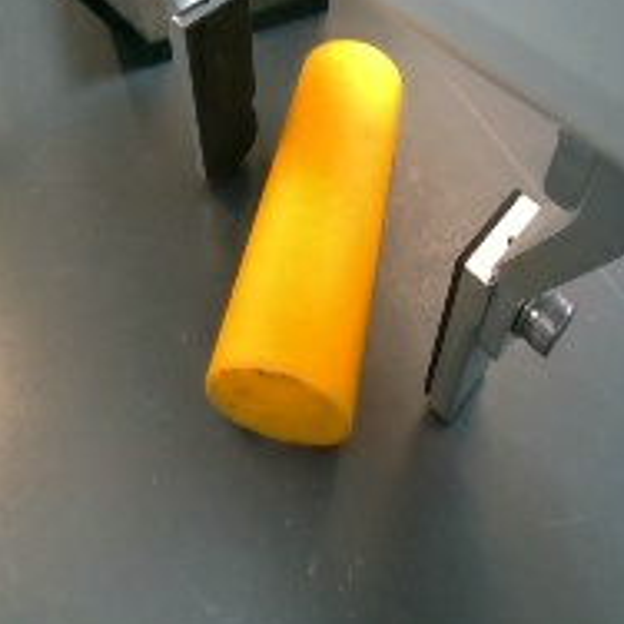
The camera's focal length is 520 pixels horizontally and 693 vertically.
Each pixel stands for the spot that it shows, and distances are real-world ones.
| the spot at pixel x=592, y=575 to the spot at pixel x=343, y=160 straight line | 3.8 inches |
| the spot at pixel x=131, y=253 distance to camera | 6.2 inches |
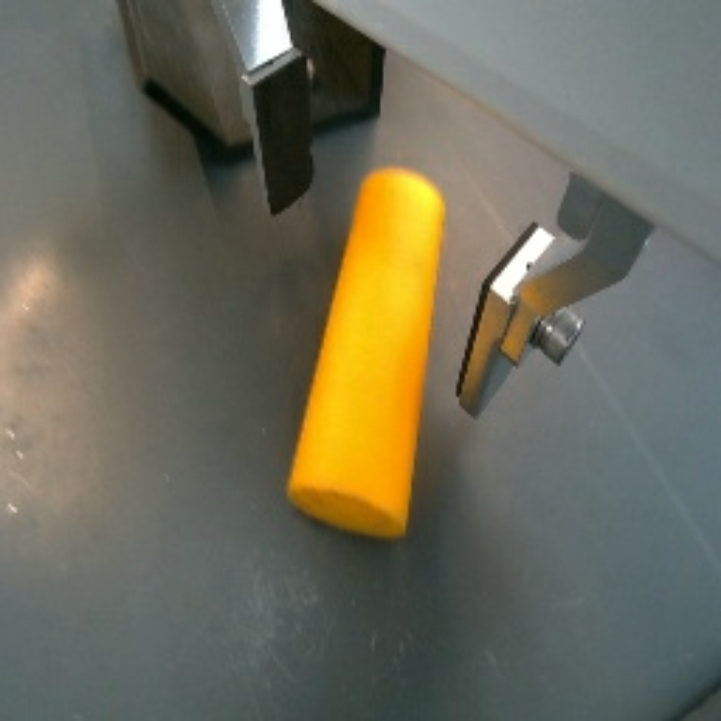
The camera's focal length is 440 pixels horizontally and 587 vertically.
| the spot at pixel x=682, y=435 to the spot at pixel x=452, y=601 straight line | 3.8 inches |
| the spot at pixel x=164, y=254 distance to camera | 7.0 inches |
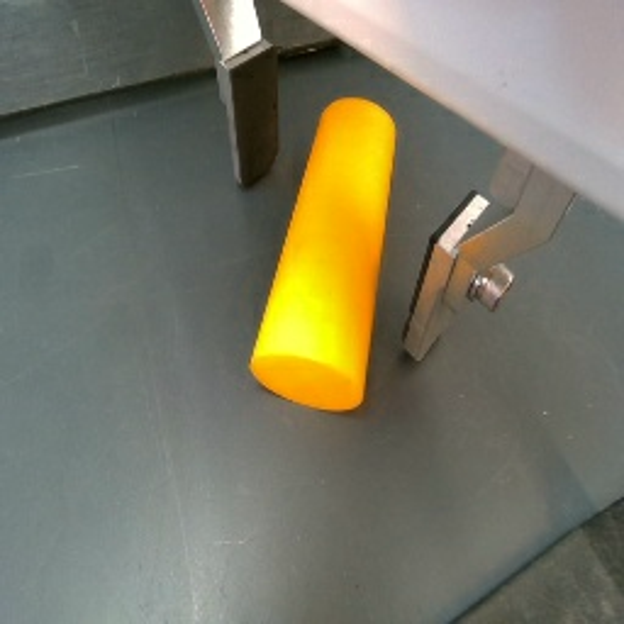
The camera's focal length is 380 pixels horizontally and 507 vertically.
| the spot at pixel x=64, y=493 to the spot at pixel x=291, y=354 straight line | 2.9 inches |
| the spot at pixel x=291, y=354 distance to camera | 4.2 inches |
